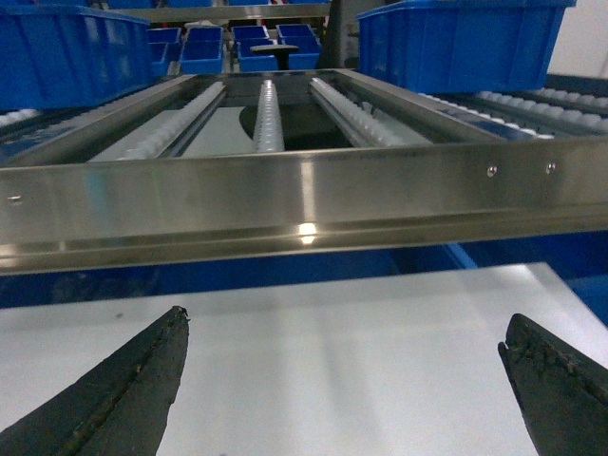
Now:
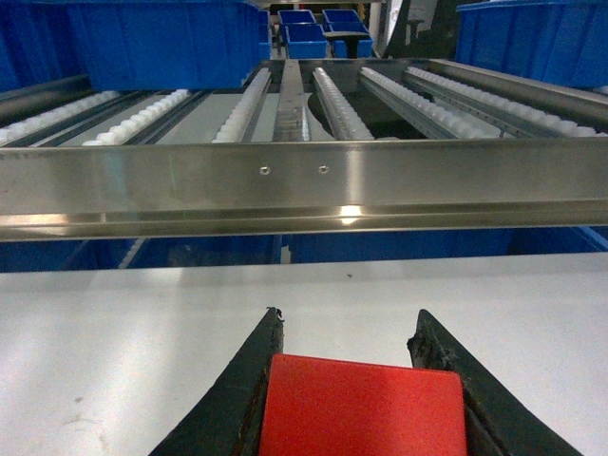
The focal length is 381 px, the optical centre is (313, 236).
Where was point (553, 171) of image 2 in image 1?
[294, 193]
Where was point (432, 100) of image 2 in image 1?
[323, 111]
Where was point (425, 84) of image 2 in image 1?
[315, 95]
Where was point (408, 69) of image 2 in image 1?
[312, 81]
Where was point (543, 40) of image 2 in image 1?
[412, 45]
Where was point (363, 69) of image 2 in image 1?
[264, 82]
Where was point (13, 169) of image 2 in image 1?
out of view
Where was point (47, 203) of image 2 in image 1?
out of view
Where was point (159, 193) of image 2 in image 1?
out of view
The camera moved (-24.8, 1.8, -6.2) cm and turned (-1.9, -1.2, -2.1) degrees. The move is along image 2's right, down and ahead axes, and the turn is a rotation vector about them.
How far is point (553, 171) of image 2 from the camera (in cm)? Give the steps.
Same point in image 1: (294, 193)
Lens distortion: small
Without the rotation = (294, 193) rotated by (1.9, 1.2, 2.1) degrees = (304, 180)
Parallax in x = 304 - 553 = -249 px
Pixels from centre = 304 - 313 = -9 px
Depth = (focal length * move right - pixels from centre * move ahead) / parallax = (381 * (-24.8) - (-9) * (-6.2)) / (-249) = (-9448.8 - 55.8) / (-249) = -9504.6 / (-249) = 38.2 cm
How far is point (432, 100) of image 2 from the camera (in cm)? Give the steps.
Same point in image 1: (323, 111)
Lens distortion: small
Without the rotation = (323, 111) rotated by (1.9, 1.2, 2.1) degrees = (336, 97)
Parallax in x = 336 - 432 = -96 px
Pixels from centre = 336 - 313 = 23 px
Depth = (focal length * move right - pixels from centre * move ahead) / parallax = (381 * (-24.8) - 23 * (-6.2)) / (-96) = (-9448.8 - (-142.6)) / (-96) = -9306.2 / (-96) = 96.9 cm
